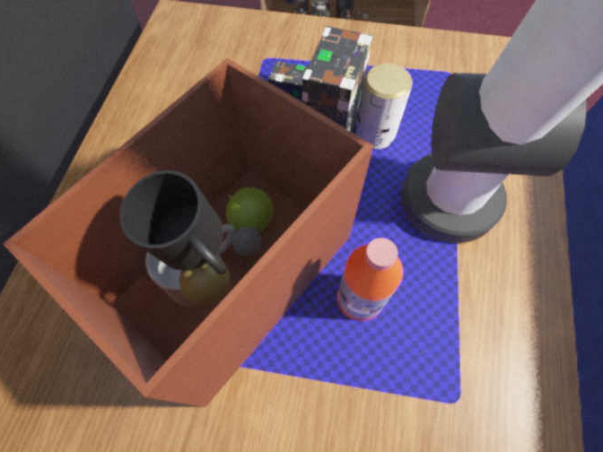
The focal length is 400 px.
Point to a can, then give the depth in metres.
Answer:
[382, 104], 0.574 metres

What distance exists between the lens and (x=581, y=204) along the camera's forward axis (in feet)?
2.853

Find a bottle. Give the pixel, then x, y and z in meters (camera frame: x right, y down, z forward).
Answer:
(369, 279), at (0.071, 0.056, 0.430)

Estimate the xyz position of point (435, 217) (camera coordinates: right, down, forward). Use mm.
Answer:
(186, -12, 576)

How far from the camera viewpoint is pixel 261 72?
2.451 feet

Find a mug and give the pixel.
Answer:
[169,217]

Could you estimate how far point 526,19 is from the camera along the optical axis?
1.119 ft

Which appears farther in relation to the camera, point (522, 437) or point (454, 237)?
point (454, 237)

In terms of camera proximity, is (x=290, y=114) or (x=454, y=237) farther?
(x=454, y=237)

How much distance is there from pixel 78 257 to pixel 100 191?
3.48 inches

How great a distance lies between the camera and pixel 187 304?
535mm

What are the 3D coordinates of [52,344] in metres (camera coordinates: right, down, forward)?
(-0.339, 0.162, 0.529)

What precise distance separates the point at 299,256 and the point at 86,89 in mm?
638

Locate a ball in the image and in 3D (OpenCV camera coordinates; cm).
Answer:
(204, 284), at (-10.4, 6.3, 42.6)

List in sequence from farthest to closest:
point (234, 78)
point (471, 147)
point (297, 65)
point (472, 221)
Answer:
1. point (297, 65)
2. point (472, 221)
3. point (234, 78)
4. point (471, 147)

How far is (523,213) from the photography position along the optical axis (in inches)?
24.39

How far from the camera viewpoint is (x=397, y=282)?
0.444 meters

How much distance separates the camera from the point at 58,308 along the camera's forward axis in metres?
0.552

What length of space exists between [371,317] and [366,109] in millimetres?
298

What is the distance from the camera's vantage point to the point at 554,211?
0.621 m

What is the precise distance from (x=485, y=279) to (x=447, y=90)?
0.871ft
